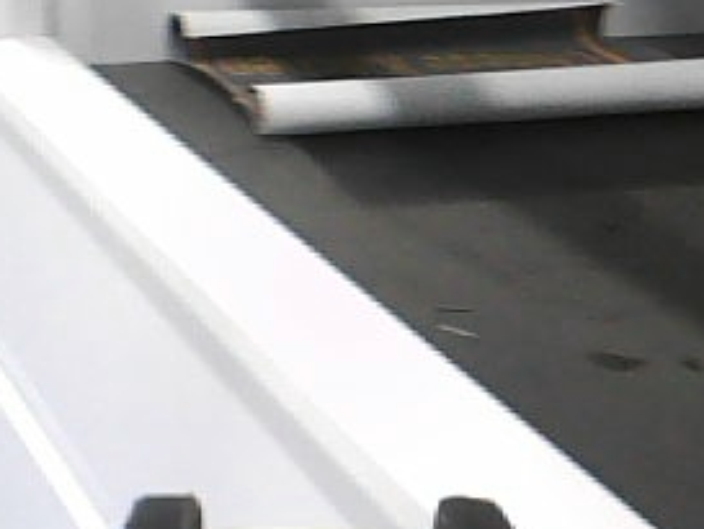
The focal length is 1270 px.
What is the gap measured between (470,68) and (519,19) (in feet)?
0.387

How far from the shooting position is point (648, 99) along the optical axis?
0.916 m

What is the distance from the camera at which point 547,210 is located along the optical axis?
2.540 feet

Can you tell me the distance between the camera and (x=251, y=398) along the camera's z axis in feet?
1.660

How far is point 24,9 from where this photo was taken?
2.830 feet

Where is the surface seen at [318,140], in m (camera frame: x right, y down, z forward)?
(-0.022, -0.082, 0.837)

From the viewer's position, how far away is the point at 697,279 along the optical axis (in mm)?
689

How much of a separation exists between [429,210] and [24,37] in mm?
323

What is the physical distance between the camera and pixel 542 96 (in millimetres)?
868

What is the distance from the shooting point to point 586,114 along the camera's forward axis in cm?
91.6

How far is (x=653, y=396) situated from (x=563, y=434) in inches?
2.72

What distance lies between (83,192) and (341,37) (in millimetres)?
348

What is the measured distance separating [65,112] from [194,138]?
8.6 cm

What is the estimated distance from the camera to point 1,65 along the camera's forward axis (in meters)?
0.838

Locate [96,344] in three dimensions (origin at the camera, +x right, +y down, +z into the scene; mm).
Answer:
(-143, 45, 705)

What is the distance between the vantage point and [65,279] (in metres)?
0.728

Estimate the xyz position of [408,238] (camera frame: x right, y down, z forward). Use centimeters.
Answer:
(3.3, -1.5, 72.1)

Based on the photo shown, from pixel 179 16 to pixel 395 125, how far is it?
197 millimetres
